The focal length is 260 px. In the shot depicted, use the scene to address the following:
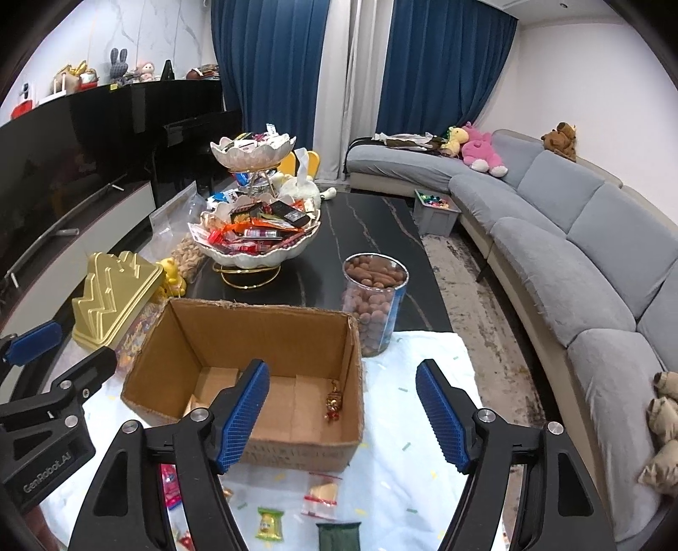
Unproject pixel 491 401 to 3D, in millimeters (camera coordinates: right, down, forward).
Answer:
(534, 392, 768)

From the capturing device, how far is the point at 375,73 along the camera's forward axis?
1794 mm

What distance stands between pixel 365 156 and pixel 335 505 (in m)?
1.880

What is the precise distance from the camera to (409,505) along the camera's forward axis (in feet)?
0.783

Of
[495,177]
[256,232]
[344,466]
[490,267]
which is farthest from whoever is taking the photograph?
[495,177]

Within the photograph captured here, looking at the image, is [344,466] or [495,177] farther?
[495,177]

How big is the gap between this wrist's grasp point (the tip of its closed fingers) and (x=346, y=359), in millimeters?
182

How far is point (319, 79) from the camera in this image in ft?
5.827

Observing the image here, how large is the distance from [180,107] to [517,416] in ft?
9.359

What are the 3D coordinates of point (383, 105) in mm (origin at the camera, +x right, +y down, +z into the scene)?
(384, -1769, 2002)

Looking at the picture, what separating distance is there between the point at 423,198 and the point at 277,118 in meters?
1.573

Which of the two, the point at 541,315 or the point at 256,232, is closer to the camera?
the point at 256,232

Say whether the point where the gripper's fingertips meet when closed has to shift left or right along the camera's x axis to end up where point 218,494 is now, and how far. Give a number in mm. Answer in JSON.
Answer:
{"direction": "left", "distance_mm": 32}

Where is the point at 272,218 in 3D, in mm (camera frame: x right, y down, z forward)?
(-148, -155, 523)

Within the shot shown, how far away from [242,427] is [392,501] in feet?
0.937

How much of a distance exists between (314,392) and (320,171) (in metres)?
2.395

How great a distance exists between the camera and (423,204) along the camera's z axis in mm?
1523

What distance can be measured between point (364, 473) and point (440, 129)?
2.755 metres

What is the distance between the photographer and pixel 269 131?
0.557m

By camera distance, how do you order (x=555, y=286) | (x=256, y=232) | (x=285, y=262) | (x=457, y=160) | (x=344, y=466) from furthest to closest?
1. (x=457, y=160)
2. (x=555, y=286)
3. (x=285, y=262)
4. (x=256, y=232)
5. (x=344, y=466)

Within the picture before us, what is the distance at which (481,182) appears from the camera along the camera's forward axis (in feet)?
4.720

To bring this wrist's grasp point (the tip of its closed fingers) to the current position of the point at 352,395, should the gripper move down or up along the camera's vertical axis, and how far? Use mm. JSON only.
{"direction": "down", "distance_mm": 66}

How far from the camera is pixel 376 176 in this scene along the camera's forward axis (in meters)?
1.710

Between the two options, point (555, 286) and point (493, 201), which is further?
point (493, 201)

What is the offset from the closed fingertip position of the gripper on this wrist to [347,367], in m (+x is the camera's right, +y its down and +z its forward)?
(0.004, 0.051, 0.166)

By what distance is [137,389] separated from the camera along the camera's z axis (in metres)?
0.194

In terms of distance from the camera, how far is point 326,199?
0.915 meters
